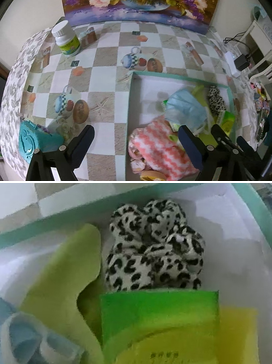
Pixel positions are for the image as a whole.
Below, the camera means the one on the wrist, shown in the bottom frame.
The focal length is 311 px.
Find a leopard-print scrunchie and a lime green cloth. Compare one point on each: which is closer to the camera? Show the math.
Leopard-print scrunchie: pixel (155, 245), depth ≈ 18.0 cm
Lime green cloth: pixel (64, 310), depth ≈ 15.9 cm
Comparison: 15.9 < 18.0
Answer: lime green cloth
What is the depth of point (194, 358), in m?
0.120
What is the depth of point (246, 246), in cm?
20.9
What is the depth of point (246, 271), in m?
0.202
